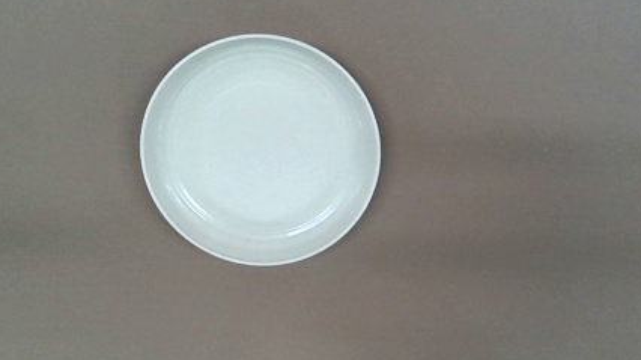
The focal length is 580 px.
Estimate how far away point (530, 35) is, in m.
0.484
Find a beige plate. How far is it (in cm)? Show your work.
Position in the image: (259, 151)
Edges: (140, 150), (381, 150)
Size in the image = 381 - 140 = 241 px
Real size: about 19.9 cm
Depth = focal length * real size / size in the image = 580 * 19.9 / 241 = 47.9 cm
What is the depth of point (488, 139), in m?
0.516
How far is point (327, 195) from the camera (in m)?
0.518
